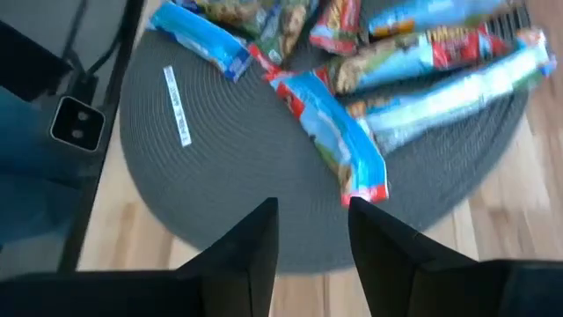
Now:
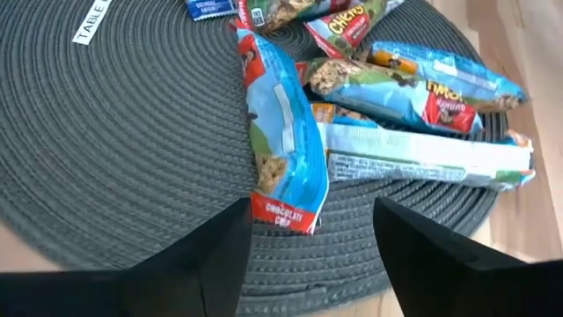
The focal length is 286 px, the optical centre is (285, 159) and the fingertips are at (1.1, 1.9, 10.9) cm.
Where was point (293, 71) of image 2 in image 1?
[323, 93]
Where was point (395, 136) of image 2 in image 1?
[416, 104]
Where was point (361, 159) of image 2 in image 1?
[399, 129]
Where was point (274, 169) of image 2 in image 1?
[345, 173]
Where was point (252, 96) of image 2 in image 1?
[305, 124]
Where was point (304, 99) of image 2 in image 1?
[340, 109]
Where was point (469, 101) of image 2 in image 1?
[472, 23]
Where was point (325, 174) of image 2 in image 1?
[378, 157]
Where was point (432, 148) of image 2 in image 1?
[447, 97]
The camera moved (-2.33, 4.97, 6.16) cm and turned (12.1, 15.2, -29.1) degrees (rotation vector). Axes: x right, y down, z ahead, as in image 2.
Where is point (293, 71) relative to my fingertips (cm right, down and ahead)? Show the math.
Match in image 1: (323, 93)
Lens distortion: small
Without the rotation = (323, 93) rotated by (-12.1, -15.2, 29.1) degrees = (261, 160)
Parallax in y = 160 - 71 = 89 px
Pixels from centre = 160 - 159 = 1 px
Depth = (focal length · move down - pixels from centre · move ahead) / parallax = (286 · 4.97 - 1 · 6.16) / 89 = (1421.42 - 6.16) / 89 = 1415.26 / 89 = 15.9 cm
Right of the camera = (x - centre x) · depth / focal length = (293 - 285) · 15.9 / 286 = 0.4 cm
Down from the camera = (y - centre y) · depth / focal length = (71 - 159) · 15.9 / 286 = -4.9 cm
Offset = (right, down, depth) - fingertips = (0.4, -4.9, 15.9) - (1.1, 1.9, 10.9) = (-0.7, -6.8, 5.0) cm
Would the fingertips close on that exact spot? no
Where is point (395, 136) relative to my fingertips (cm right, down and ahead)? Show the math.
Match in image 1: (416, 104)
Lens distortion: small
Without the rotation = (416, 104) rotated by (-12.1, -15.2, 29.1) degrees = (330, 212)
Parallax in y = 212 - 136 = 76 px
Pixels from centre = 212 - 159 = 53 px
Depth = (focal length · move down - pixels from centre · move ahead) / parallax = (286 · 4.97 - 53 · 6.16) / 76 = (1421.42 - 326.48) / 76 = 1094.94 / 76 = 14.4 cm
Right of the camera = (x - centre x) · depth / focal length = (395 - 285) · 14.4 / 286 = 5.5 cm
Down from the camera = (y - centre y) · depth / focal length = (136 - 159) · 14.4 / 286 = -1.2 cm
Offset = (right, down, depth) - fingertips = (5.5, -1.2, 14.4) - (1.1, 1.9, 10.9) = (4.4, -3.1, 3.5) cm
Would the fingertips close on that exact spot? no
